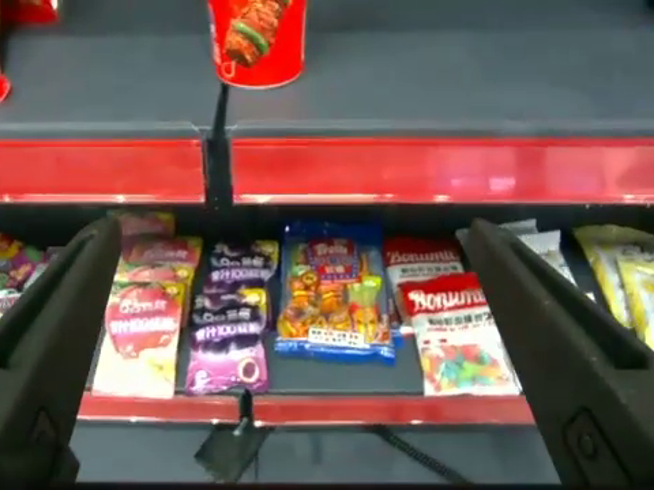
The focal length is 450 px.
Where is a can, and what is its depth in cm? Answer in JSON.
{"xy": [256, 26], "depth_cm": 28.2}
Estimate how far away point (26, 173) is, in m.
0.29
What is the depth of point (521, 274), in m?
0.10
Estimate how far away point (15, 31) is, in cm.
38.7
